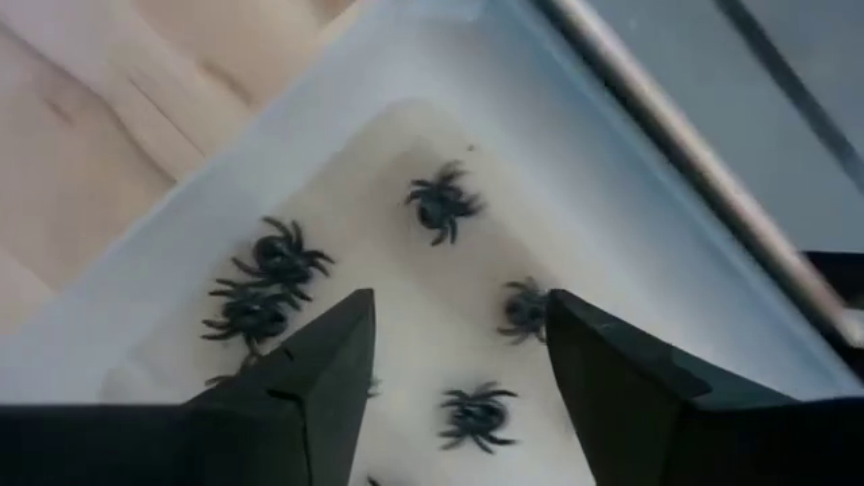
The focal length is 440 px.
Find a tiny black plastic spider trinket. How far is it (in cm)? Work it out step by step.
Position in the image: (527, 303)
Edge pixels: (521, 342), (525, 280)
Size in the image = √((525 - 521)² + (342 - 280)²) = 62 px
Physical size ≈ 2.5 cm
Depth = focal length · physical size / size in the image = 440 · 2.5 / 62 = 17.7 cm
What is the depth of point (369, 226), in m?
0.169
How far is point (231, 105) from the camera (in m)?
0.164
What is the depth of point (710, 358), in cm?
19.2
